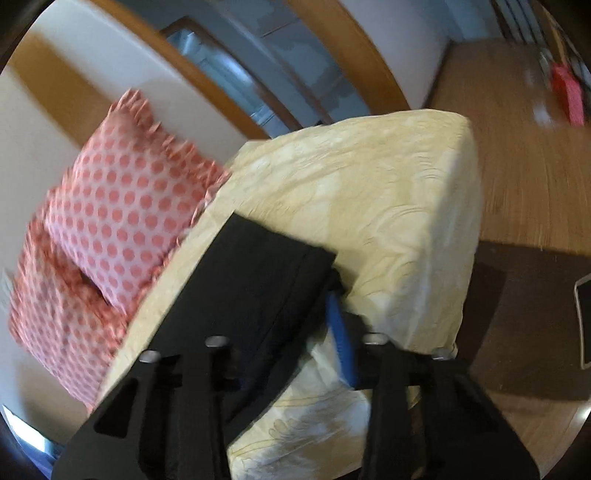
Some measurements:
Please identify which of point column 193, row 214 and point column 467, row 181 is nearest the camera.
Point column 467, row 181.
Please tell me the depth of point column 148, row 181 as seen from the camera.
368 millimetres.
what depth is point column 181, row 187 at
402 millimetres.
